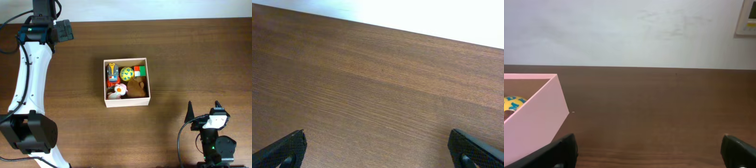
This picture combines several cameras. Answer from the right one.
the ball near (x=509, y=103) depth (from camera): 0.287 meters
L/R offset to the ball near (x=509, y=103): left: 0.265 meters
